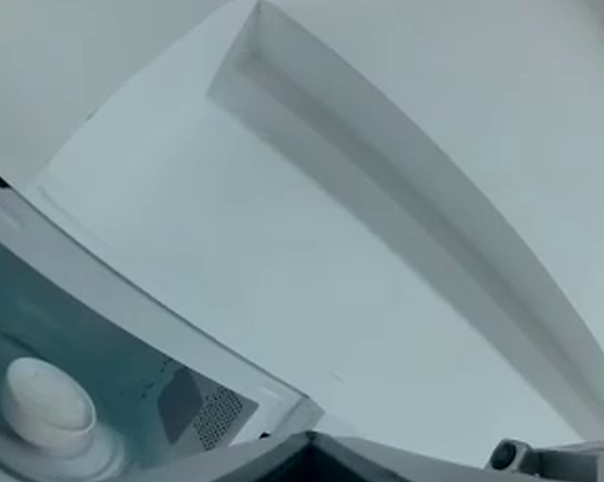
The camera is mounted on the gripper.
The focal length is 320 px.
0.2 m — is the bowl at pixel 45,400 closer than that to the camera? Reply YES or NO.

NO

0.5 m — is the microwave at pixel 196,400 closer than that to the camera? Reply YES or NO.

YES

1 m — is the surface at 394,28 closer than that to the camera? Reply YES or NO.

YES

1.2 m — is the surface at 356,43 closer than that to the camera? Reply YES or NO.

YES

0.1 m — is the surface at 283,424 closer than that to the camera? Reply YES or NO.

NO

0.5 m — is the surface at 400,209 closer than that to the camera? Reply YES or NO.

NO

